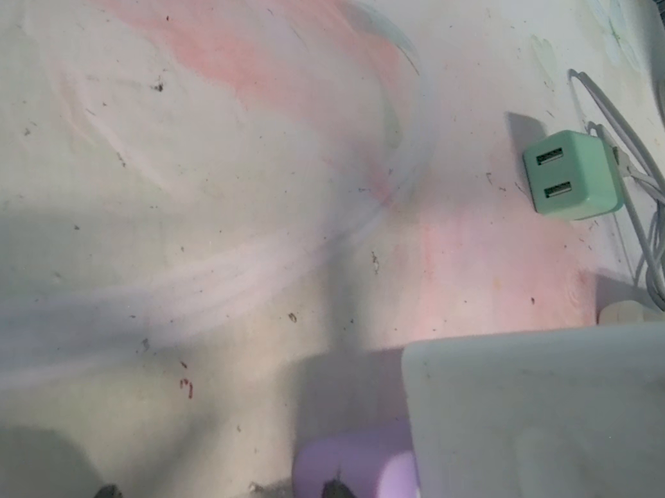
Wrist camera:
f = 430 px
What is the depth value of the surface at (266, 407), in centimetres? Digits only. 12.3
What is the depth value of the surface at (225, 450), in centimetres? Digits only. 11.1
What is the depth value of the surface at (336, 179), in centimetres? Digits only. 16.6
